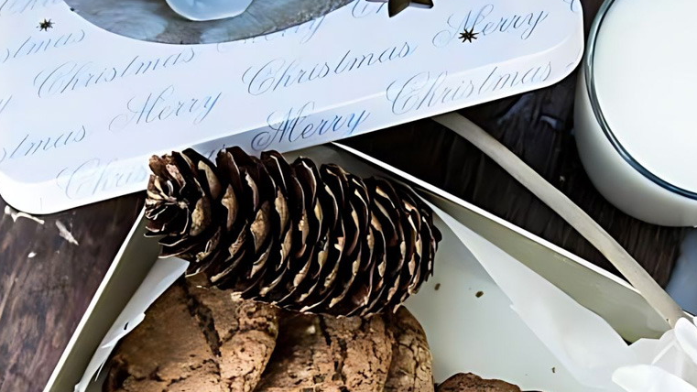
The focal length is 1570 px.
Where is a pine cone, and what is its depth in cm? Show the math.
Location: (292, 230)
Edges: (147, 197), (430, 263)
Size in pixels = √((430 − 147)² + (263 − 197)²) = 291 px
True size ≈ 8.3 cm
Depth = focal length × true size / size in pixels = 1570 × 8.3 / 291 = 44.8 cm
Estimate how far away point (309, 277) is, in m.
0.453
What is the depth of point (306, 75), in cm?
46.9
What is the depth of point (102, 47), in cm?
47.4
